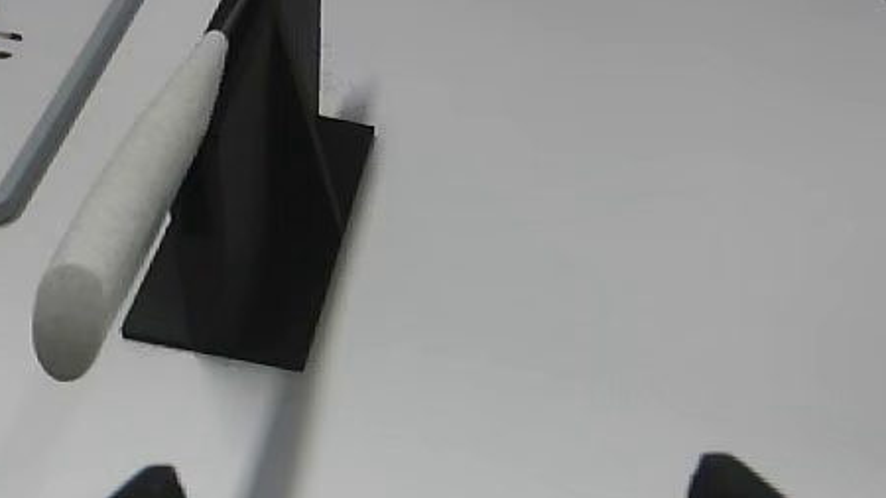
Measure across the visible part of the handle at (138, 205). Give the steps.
True size ≈ 1.9 cm
Opposite edges: (96, 184), (162, 217)
Apparent size = sqrt((162 - 96)^2 + (217 - 184)^2) = 74 px
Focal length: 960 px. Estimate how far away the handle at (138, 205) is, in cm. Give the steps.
Distance = focal length * true size / apparent size = 960 * 1.9 / 74 = 24.6 cm
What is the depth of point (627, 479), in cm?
40.0
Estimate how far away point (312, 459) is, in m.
0.388
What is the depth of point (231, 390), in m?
0.403
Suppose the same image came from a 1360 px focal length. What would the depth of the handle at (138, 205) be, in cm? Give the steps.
Distance = focal length * true size / apparent size = 1360 * 1.9 / 74 = 34.9 cm
